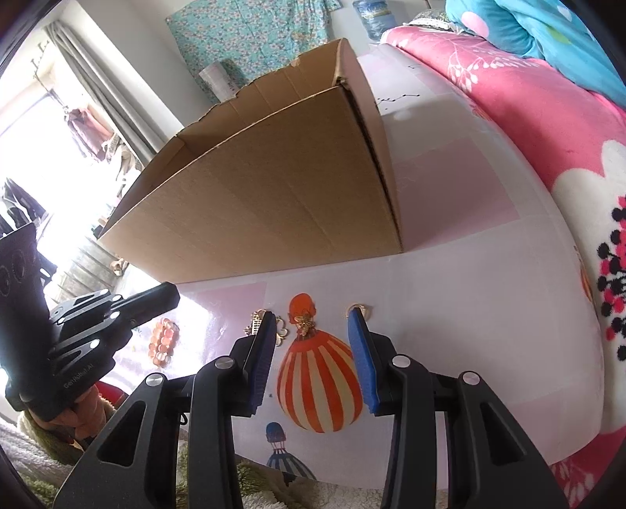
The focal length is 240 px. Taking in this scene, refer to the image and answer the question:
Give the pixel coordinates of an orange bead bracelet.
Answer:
(163, 342)

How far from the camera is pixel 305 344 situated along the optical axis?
15.6cm

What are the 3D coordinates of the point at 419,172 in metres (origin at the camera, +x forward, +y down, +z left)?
(0.183, -0.074, -0.094)

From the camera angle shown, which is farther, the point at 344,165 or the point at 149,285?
the point at 149,285

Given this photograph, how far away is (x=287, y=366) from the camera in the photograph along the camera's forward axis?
0.152m

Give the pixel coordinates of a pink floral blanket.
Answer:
(548, 129)

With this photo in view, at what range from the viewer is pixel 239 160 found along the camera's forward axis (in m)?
0.104

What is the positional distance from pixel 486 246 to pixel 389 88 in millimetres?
315

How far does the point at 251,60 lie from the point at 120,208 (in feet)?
6.662

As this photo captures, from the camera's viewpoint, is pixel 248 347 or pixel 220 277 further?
pixel 220 277

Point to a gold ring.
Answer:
[362, 307]

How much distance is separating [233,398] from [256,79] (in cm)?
34.4

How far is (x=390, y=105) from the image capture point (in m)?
0.270

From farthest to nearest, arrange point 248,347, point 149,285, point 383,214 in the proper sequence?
point 149,285, point 383,214, point 248,347

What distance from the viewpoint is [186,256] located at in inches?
7.87

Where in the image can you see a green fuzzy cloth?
[47, 462]

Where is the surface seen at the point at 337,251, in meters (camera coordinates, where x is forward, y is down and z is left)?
(0.165, -0.005, -0.018)

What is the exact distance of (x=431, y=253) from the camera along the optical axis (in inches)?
5.68

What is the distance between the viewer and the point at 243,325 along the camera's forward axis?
0.624 ft

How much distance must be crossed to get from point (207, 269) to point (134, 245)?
0.282 feet

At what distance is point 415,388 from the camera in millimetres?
61
